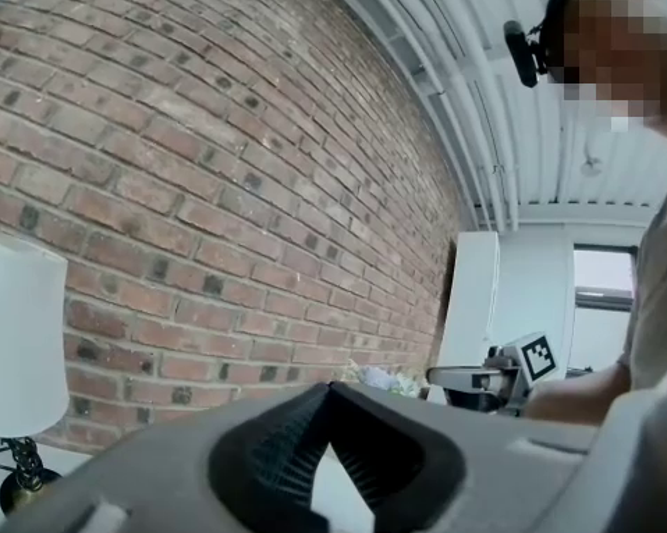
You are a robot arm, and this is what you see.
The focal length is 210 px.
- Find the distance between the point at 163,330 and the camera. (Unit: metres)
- approx. 0.312 m
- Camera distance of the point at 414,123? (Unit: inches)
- approx. 39.9 in
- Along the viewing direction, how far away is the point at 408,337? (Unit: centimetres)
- approx. 99.8 cm
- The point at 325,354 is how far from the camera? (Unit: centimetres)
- approx. 59.6 cm
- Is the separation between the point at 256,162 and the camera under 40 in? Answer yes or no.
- yes
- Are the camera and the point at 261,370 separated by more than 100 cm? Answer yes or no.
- no
